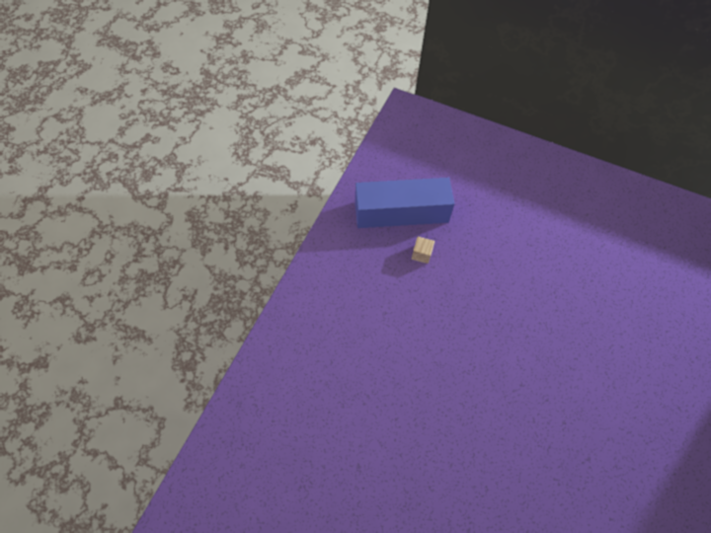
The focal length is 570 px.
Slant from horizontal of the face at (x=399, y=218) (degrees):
90
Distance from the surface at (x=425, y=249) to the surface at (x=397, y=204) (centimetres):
8
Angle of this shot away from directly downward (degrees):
28
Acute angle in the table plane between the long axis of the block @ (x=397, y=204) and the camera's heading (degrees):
83
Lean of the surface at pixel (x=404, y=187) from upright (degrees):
90
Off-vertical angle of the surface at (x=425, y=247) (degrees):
89
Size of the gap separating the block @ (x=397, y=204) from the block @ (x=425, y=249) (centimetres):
4
